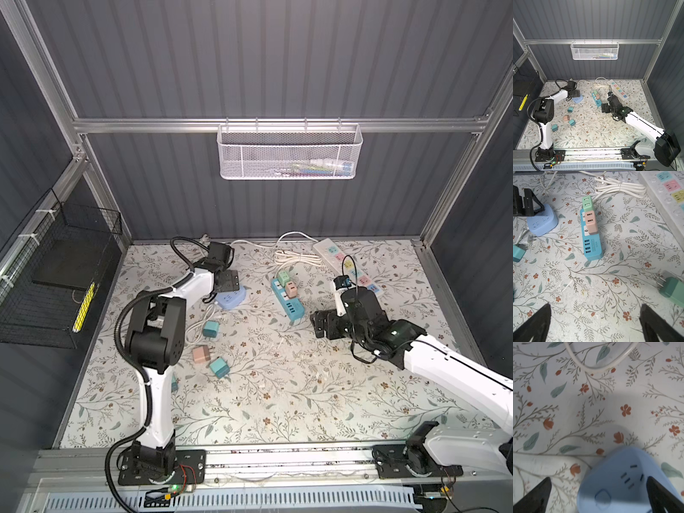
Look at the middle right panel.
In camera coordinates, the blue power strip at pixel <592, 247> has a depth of 25.7 centimetres.
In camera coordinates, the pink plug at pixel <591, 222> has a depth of 22.8 centimetres.
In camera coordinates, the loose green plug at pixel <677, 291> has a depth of 19.9 centimetres.
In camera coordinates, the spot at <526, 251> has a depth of 33.0 centimetres.
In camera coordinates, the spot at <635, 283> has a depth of 24.2 centimetres.
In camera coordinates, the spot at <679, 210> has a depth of 24.5 centimetres.
